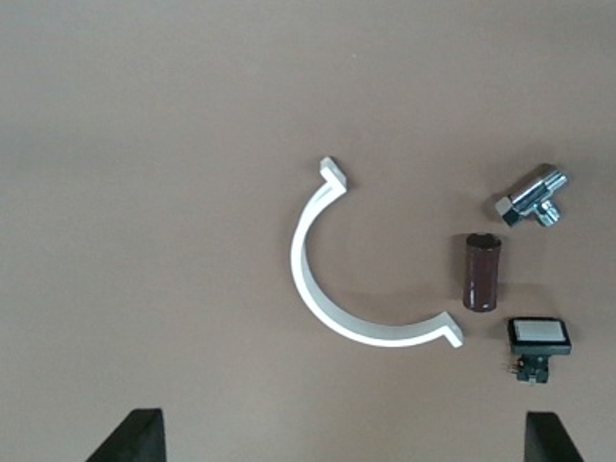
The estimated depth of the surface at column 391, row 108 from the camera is 18.5 inches.
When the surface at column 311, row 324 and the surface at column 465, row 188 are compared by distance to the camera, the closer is the surface at column 465, row 188.
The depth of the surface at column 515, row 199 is 18.3 inches.
